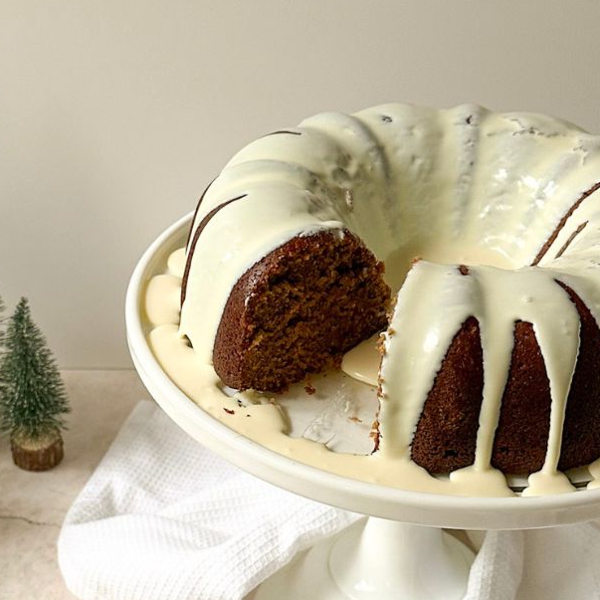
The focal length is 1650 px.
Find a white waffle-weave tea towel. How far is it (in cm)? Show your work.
Pixel: (178, 529)
Edges: (62, 529), (342, 529)
Apparent size = 342 - 62 = 280 px
Physical size: about 14.4 cm
Distance from the camera = focal length * physical size / apparent size = 1650 * 14.4 / 280 = 84.9 cm
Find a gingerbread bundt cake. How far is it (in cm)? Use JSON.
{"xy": [466, 280], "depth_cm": 67.4}
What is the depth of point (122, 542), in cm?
84.7
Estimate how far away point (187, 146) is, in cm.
93.2
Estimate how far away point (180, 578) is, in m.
0.81
